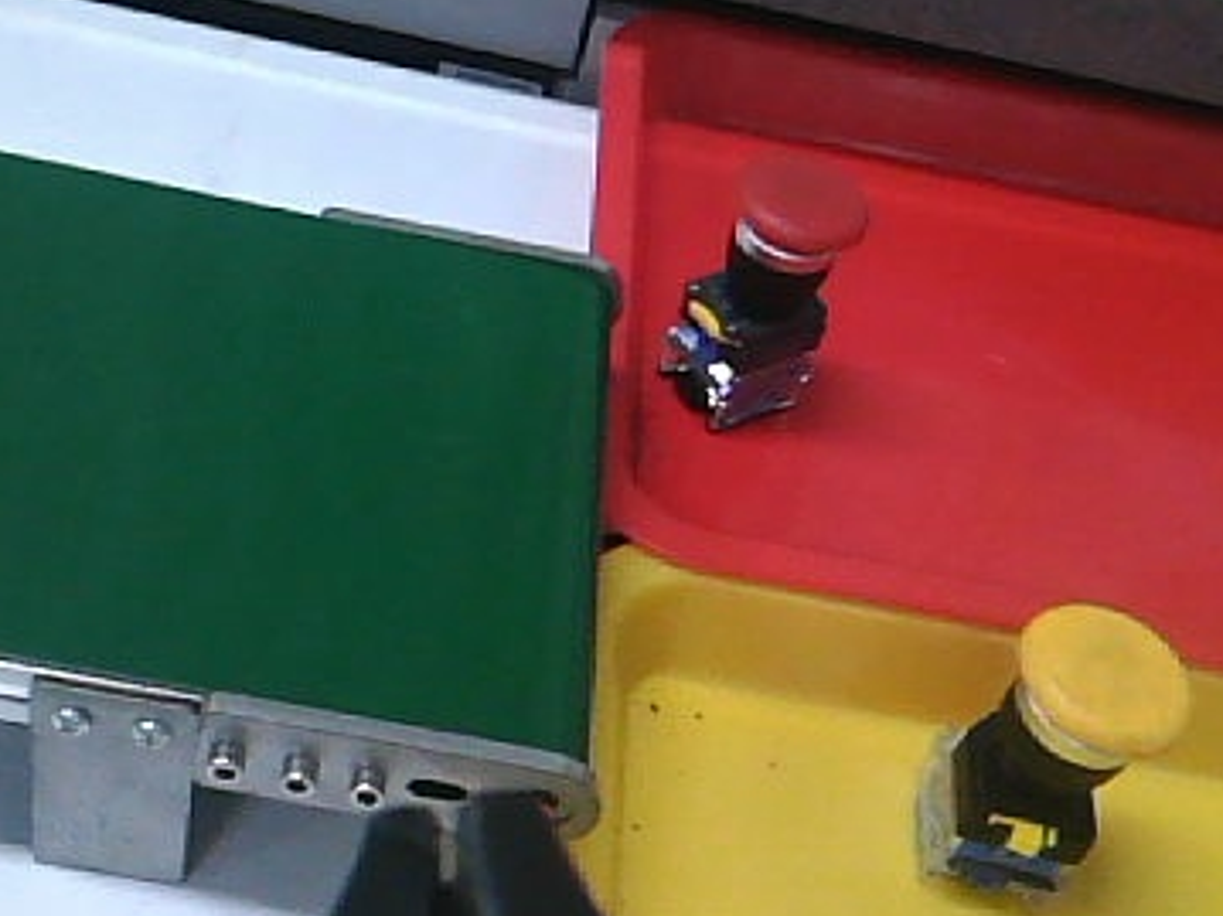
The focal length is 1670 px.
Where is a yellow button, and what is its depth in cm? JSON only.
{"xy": [1098, 672], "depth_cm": 36.0}
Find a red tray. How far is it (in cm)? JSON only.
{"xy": [1177, 366], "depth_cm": 55.3}
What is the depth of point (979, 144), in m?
0.594
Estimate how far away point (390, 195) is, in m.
0.548
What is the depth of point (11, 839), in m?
0.379
